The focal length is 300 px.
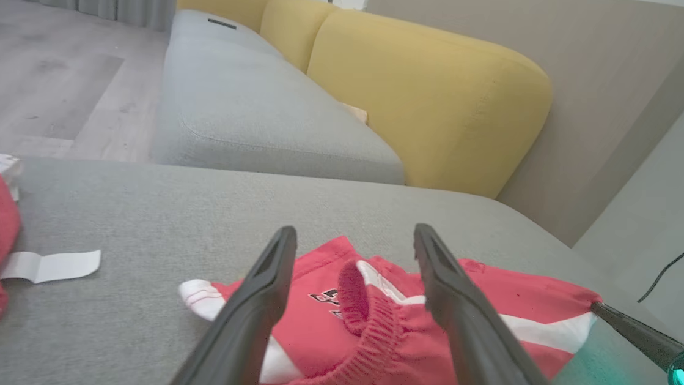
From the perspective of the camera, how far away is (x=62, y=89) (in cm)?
127.3

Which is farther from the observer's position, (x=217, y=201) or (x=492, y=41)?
(x=492, y=41)

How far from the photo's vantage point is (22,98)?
43.20 inches

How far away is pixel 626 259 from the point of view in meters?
0.835

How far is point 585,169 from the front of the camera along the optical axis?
0.743 metres

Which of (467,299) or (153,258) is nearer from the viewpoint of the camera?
(467,299)

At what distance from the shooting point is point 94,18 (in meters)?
2.642

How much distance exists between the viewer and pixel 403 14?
145.8 centimetres

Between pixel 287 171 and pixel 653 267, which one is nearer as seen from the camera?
pixel 287 171

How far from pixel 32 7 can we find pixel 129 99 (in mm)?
2027

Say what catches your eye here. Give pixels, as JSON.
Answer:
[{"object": "garment", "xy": [389, 343]}]

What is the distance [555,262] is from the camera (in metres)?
0.453

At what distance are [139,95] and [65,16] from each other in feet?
5.797

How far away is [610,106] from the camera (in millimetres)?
703

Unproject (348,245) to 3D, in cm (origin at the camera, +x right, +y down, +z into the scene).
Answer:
(0.6, 4.8, 27.1)

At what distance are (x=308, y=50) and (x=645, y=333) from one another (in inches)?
66.42

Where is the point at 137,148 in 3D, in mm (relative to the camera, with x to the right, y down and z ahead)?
(-709, -153, 1055)

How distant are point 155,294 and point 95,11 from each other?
3.740 m
